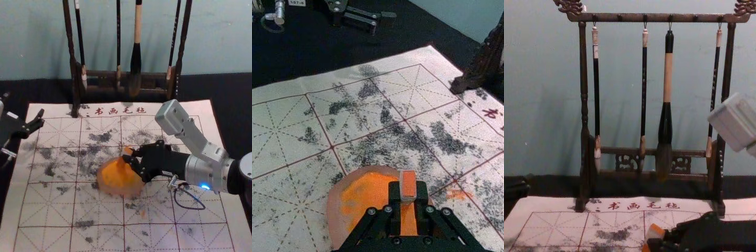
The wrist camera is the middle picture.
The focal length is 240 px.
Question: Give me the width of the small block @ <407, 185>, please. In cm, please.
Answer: 1.0cm

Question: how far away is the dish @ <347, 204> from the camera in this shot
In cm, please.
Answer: 21.3cm

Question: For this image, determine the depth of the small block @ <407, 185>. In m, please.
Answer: 0.153m

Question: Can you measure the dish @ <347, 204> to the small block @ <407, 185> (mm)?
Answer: 86mm

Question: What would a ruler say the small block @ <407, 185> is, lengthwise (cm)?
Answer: 1.9cm

